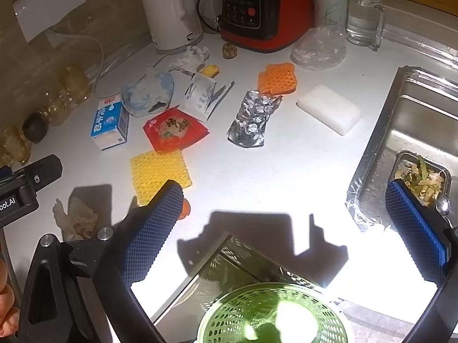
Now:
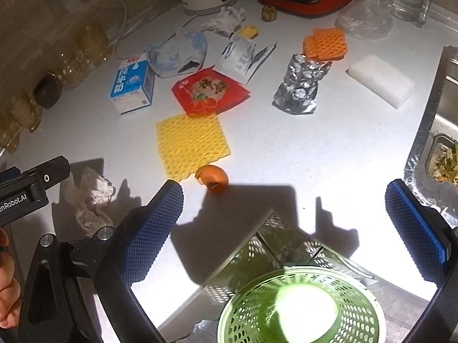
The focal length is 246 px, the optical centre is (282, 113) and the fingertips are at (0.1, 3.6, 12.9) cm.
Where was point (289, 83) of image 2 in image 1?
[242, 119]
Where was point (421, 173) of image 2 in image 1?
[364, 195]
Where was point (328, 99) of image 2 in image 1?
[278, 131]
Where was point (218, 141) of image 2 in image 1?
[181, 173]
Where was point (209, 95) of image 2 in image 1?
[174, 133]
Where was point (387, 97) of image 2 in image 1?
[333, 126]
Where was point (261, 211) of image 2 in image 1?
[218, 234]
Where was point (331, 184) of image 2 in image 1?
[278, 207]
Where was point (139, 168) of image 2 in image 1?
[117, 198]
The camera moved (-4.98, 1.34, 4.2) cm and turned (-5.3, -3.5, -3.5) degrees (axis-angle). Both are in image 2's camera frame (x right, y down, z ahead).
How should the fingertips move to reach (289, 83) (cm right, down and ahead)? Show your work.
Same point in image 1: (242, 119)
Lens distortion: small
With the camera's turn undone = (242, 119) rotated by (5.3, 3.5, 3.5) degrees = (258, 94)
Disparity in x = 258 - 289 = -31 px
Pixels from centre = 258 - 282 = -24 px
Depth = (focal length * move right - pixels from centre * move ahead) / disparity = (246 * (-4.98) - (-24) * 4.2) / (-31) = (-1225.08 - (-100.8)) / (-31) = -1124.28 / (-31) = 36.3 cm
Right of the camera ≈ 1.1 cm
Down from the camera ≈ -4.6 cm
Offset = (right, down, depth) - fingertips = (1.1, -4.6, 36.3) - (0.1, 3.6, 12.9) = (1.0, -8.2, 23.4) cm
Between the fingers? no
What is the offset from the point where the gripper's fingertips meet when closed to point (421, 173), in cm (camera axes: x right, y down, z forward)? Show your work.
Same point in image 1: (364, 195)
Lens distortion: too large to triangulate
Depth ≈ 26.5 cm
Right of the camera ≈ 17.4 cm
Down from the camera ≈ 7.5 cm
Offset = (right, down, depth) - fingertips = (17.4, 7.5, 26.5) - (0.1, 3.6, 12.9) = (17.3, 3.9, 13.6) cm
Between the fingers? no
